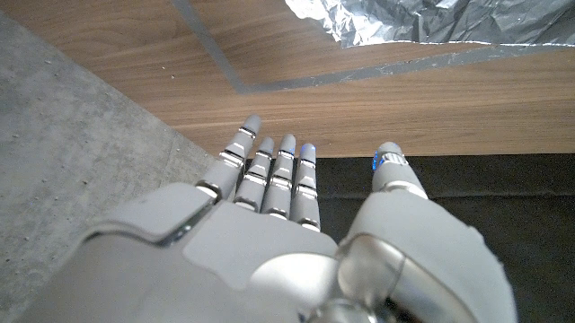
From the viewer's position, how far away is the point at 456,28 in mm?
198

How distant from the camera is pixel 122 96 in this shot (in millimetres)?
352

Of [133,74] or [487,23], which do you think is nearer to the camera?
[487,23]

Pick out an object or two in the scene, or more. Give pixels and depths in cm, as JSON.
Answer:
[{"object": "foil", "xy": [422, 22], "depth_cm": 19.6}]

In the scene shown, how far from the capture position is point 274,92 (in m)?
0.309

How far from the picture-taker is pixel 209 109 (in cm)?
36.6

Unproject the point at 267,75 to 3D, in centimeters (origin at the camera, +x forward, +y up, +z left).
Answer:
(27.9, 12.0, 3.3)

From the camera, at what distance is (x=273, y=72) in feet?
0.893

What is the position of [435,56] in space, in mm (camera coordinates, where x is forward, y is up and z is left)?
(227, 118, -164)

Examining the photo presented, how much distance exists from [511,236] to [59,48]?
2.514 ft

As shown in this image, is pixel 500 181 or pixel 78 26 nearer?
pixel 78 26

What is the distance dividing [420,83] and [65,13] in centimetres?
42.9

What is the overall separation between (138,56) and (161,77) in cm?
3.5

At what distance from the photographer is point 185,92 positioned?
331 mm

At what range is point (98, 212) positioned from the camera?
0.321 metres

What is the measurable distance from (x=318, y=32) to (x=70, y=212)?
0.407 meters

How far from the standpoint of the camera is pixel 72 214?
292 millimetres

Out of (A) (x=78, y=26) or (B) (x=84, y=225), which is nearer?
(A) (x=78, y=26)
